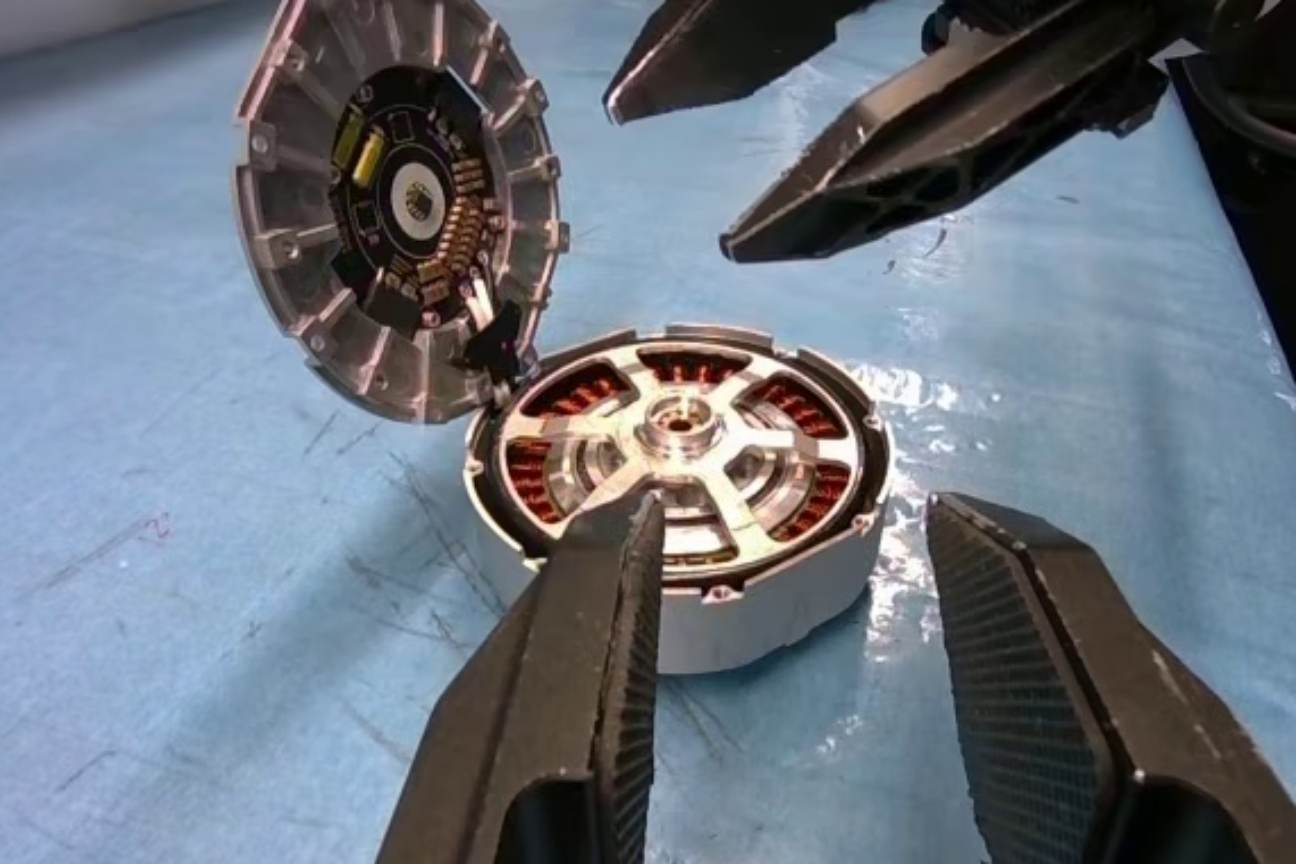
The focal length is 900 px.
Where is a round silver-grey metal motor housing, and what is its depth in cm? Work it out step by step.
Pixel: (761, 443)
Edge pixels: (473, 500), (886, 500)
Size in pixels = 886 - 473 = 413 px
Actual size: about 8.5 cm
Depth = focal length * actual size / size in pixels = 900 * 8.5 / 413 = 18.5 cm
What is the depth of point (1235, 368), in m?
0.282
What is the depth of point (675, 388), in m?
0.225
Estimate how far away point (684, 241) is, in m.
0.348
